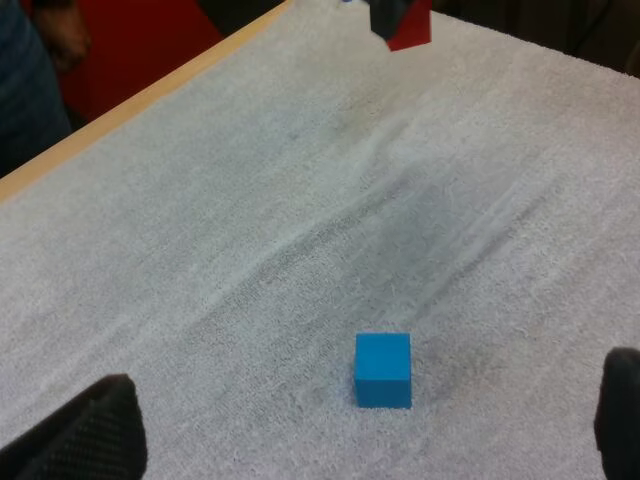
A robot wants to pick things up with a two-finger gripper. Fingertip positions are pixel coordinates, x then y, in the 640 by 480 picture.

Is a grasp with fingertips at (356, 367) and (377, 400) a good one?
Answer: No

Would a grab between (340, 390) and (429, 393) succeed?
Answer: Yes

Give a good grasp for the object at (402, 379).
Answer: [[344, 376], [426, 377]]

